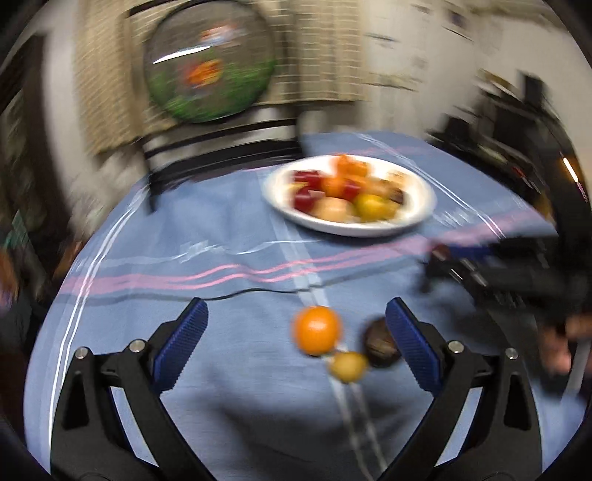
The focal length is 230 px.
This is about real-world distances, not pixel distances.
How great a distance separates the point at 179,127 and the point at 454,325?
120.3cm

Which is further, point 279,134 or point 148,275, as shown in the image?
point 279,134

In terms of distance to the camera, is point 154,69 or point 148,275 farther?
point 154,69

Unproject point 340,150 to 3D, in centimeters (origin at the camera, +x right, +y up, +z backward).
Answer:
(10.8, 20.5, -52.4)

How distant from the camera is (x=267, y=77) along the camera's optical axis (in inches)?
15.06

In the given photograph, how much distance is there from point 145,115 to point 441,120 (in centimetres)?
173.5

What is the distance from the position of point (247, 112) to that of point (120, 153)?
97.2cm

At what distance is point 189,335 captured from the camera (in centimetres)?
8.8

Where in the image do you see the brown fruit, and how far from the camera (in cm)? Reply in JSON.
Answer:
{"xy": [379, 346], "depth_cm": 14.2}

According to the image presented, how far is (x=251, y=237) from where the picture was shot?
287mm

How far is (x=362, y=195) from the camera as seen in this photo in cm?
28.3

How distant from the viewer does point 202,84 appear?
0.350 m

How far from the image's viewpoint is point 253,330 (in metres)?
0.187

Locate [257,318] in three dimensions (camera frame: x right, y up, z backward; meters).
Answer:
(-0.035, -0.076, -0.196)

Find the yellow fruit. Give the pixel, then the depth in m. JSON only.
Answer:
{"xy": [347, 366], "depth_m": 0.139}

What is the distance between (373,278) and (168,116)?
0.460 meters

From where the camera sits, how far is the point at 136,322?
0.595ft

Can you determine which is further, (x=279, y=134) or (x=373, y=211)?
(x=279, y=134)

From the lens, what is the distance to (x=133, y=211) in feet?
1.224

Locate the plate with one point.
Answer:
[418,211]
